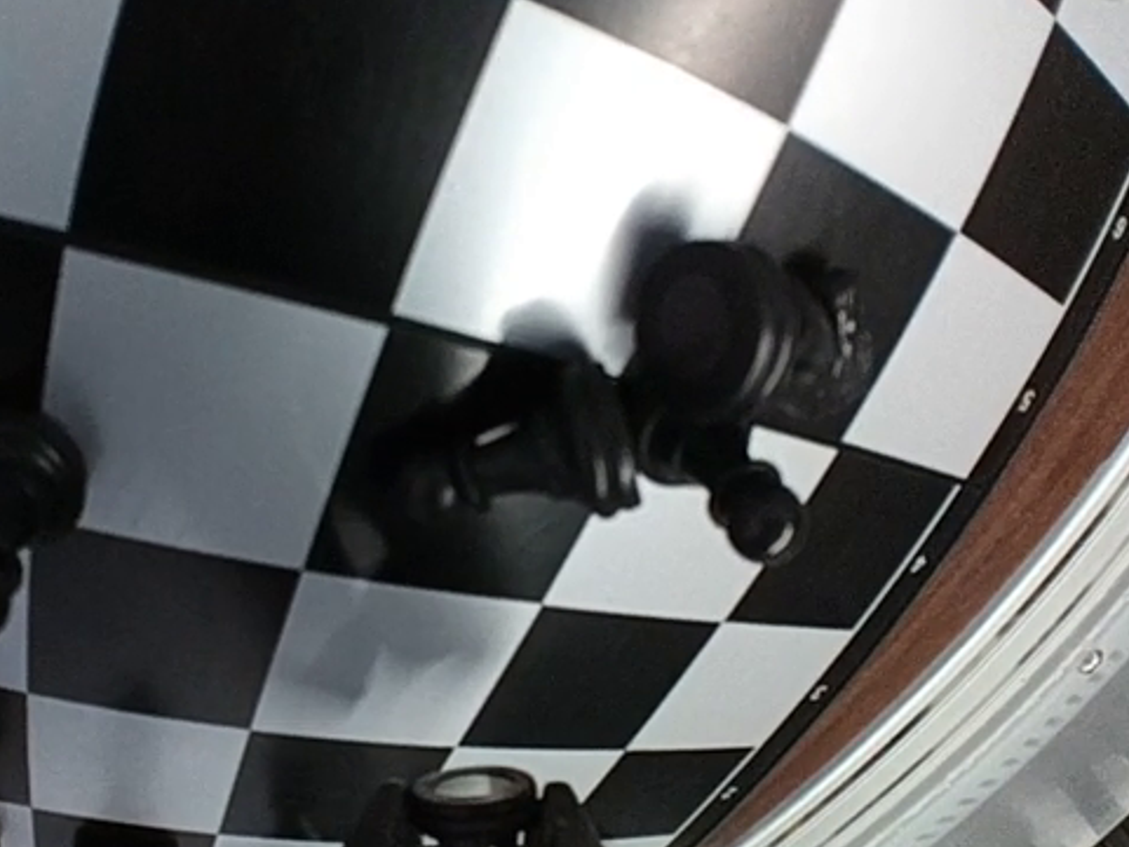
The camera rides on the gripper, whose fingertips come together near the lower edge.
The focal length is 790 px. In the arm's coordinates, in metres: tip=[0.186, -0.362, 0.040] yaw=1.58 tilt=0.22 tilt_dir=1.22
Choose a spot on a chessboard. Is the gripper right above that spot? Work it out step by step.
Chessboard: at (191, 139)
Where the gripper would land: (474, 818)
Error right in the image ≈ -0.021 m
Error up in the image ≈ 0.081 m
Image right, in the arm's axes = (cos(yaw), sin(yaw)) = (cos(1.58), sin(1.58)) = (-0.009, 1.000)
Image up, in the arm's axes = (-sin(yaw), cos(yaw)) = (-1.000, -0.009)
Move = error right × image right + error up × image up = -0.021 × (-0.009, 1.000) + 0.081 × (-1.000, -0.009) = (-0.081, -0.022) m
Target = tip + move = (0.186, -0.362) + (-0.081, -0.022) = (0.105, -0.384) m
Distance to move = √((-0.081)² + (-0.022)²) = 0.084 m
Lined up (within 0.02 m)? 0.084 ≥ 0.02, so no
